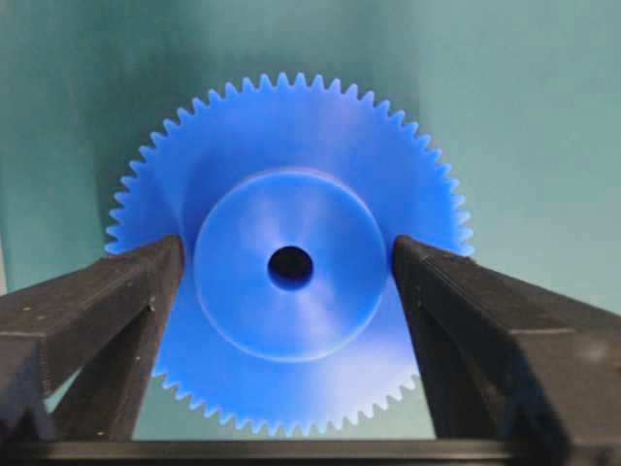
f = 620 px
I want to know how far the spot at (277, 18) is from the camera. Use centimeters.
approx. 17.6 cm
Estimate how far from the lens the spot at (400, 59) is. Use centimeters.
approx. 17.8 cm
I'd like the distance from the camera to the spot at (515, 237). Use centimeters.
approx. 18.0 cm
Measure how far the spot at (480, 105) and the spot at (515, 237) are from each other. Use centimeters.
approx. 4.0 cm
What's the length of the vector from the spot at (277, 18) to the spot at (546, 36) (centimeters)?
approx. 7.8 cm
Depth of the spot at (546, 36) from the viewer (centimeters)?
approx. 17.7 cm
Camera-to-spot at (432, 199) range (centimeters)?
approx. 16.6 cm
